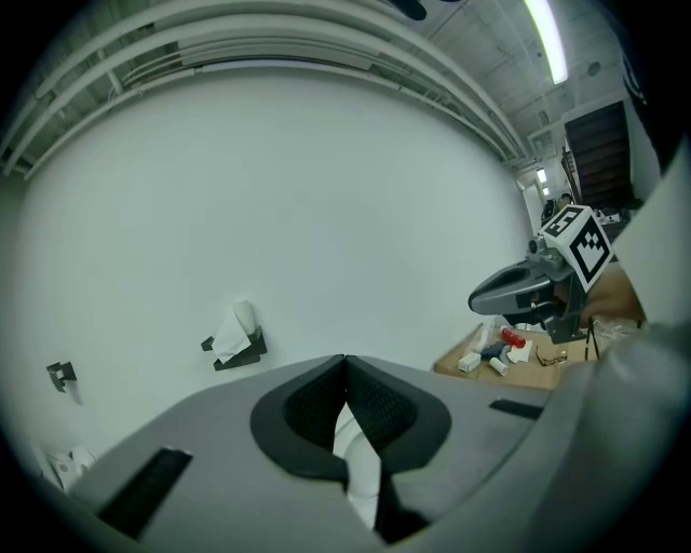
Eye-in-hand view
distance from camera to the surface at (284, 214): 543 millimetres
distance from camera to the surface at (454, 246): 869 millimetres
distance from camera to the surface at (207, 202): 443 millimetres
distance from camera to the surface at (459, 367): 653 millimetres
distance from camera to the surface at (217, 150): 449 millimetres
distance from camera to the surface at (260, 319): 499 millimetres
